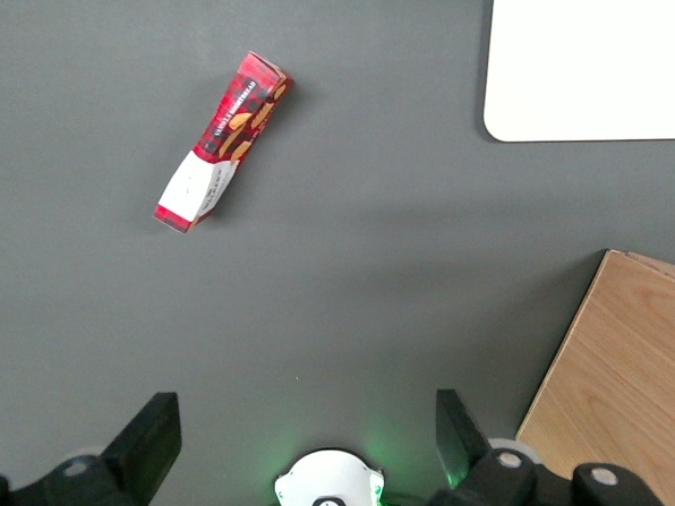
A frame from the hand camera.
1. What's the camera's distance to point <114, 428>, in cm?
70.8 centimetres
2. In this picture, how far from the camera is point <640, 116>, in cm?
57.5 centimetres
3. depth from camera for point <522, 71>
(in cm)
55.0 centimetres
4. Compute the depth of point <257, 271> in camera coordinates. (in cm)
62.5 centimetres
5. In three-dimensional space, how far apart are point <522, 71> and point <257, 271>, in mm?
436 millimetres
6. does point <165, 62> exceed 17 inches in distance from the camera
yes
